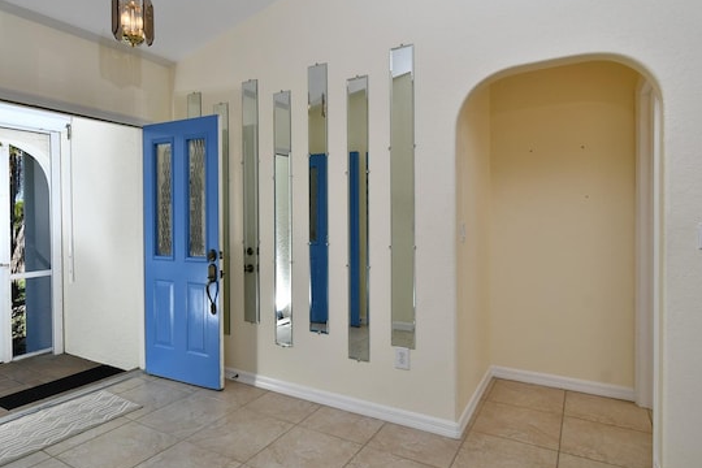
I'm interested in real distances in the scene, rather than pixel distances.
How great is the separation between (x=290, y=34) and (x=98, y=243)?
265 centimetres

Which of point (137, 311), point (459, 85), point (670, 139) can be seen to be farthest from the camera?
point (137, 311)

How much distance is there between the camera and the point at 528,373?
11.7ft

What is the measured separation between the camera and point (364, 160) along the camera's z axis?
113 inches

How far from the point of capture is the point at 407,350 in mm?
2781

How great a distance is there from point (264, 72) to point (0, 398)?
319 centimetres

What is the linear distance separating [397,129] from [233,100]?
1428 mm

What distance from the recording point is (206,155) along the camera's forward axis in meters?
3.22

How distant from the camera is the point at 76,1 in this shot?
2.63m

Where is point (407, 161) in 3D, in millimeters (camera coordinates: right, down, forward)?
(351, -456, 2727)

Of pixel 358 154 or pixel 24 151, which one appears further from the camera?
pixel 24 151

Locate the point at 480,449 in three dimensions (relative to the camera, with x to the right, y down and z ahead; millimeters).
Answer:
(738, 1232, 2565)

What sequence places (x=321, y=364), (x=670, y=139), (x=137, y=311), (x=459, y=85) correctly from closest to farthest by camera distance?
(x=670, y=139), (x=459, y=85), (x=321, y=364), (x=137, y=311)

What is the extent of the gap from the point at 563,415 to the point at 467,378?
0.70 m

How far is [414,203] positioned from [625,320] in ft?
6.12

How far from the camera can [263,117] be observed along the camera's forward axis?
321cm

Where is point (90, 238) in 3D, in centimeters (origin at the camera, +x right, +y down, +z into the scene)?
(-252, 4, 406)

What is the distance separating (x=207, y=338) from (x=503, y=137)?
9.32 feet

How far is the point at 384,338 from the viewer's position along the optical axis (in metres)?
2.85

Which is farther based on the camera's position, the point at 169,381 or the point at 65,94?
the point at 169,381

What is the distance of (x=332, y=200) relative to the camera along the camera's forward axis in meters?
2.95

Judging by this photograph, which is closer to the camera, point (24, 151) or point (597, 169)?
point (597, 169)

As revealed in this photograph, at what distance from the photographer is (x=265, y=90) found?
10.5ft
